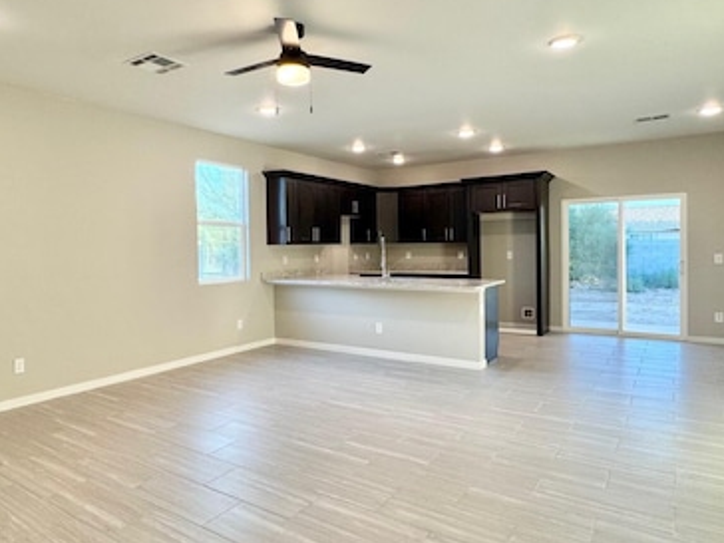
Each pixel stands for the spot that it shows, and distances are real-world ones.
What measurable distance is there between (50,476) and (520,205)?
702 cm

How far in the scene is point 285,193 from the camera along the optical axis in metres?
6.93

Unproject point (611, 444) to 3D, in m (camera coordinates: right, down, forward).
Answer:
(1.64, 1.16, 3.71)

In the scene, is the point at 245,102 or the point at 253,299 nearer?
the point at 245,102

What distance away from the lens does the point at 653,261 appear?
7760mm

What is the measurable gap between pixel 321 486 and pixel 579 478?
4.93 ft

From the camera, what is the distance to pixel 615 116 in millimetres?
6038

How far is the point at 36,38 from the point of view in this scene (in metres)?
3.09

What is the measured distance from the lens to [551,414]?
429 cm

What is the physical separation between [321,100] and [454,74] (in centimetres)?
128

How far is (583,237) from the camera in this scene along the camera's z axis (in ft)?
26.7

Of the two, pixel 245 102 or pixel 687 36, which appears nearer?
pixel 687 36

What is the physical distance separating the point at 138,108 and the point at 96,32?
1854 millimetres

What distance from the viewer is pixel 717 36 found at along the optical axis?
12.4ft

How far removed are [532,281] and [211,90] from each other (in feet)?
19.8

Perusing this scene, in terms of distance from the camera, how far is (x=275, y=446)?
3.47 m

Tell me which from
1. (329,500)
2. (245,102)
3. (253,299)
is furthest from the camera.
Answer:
(253,299)

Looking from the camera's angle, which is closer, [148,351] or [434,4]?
[434,4]

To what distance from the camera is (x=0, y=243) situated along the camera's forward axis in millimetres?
3942

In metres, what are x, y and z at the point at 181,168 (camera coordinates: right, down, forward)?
(-2.13, -1.21, 5.63)

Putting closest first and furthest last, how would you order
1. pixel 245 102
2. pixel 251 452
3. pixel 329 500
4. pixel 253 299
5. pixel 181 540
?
pixel 181 540 → pixel 329 500 → pixel 251 452 → pixel 245 102 → pixel 253 299

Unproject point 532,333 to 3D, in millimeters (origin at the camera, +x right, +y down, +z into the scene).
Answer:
(2510, 925, 8197)

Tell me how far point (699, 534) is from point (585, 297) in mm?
5874
